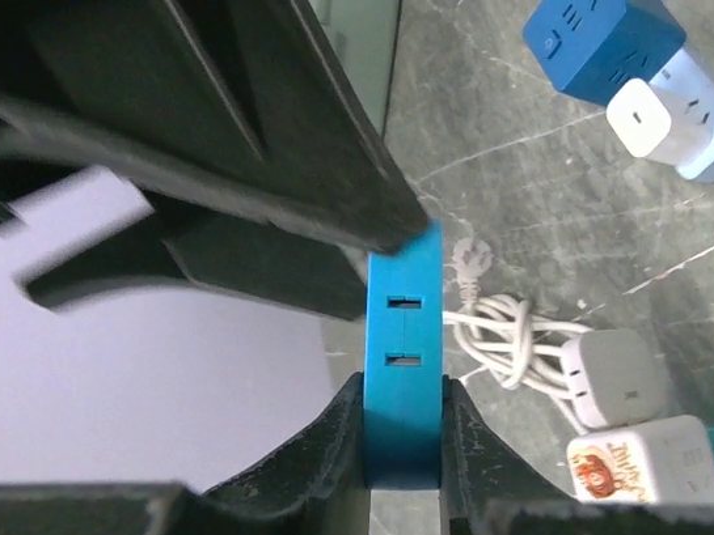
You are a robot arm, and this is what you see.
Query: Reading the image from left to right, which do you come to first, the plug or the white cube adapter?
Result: the plug
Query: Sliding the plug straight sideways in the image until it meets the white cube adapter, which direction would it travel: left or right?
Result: right
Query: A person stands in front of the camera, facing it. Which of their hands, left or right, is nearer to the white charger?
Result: left
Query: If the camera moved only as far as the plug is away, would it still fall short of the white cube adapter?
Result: yes
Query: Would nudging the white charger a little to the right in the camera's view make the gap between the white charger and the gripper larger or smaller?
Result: larger
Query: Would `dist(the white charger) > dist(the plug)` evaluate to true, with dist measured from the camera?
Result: yes
